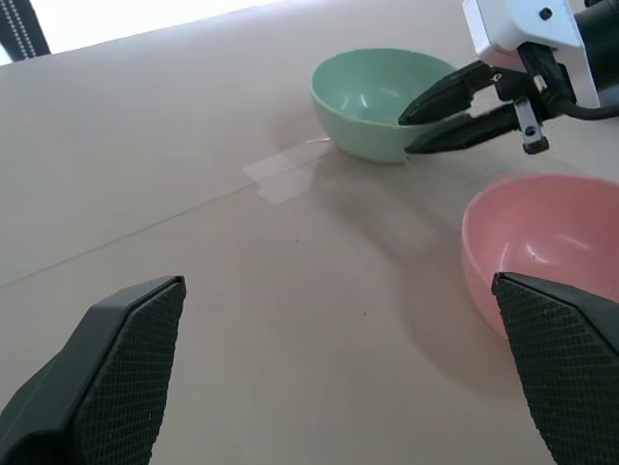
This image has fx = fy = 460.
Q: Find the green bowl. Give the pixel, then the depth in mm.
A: column 374, row 99, 424mm
